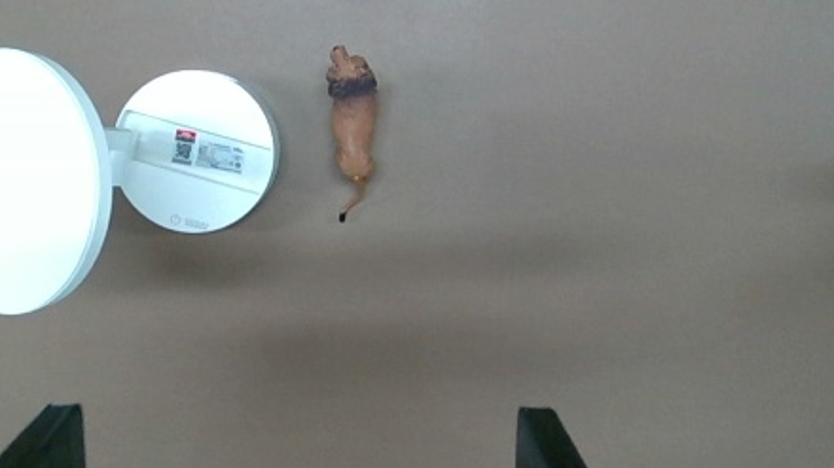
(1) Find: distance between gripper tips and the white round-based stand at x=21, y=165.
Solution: Approximately 0.206 metres.
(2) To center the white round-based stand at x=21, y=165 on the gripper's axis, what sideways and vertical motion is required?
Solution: Left by 0.131 metres / up by 0.041 metres.
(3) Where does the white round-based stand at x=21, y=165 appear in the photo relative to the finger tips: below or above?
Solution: Above.
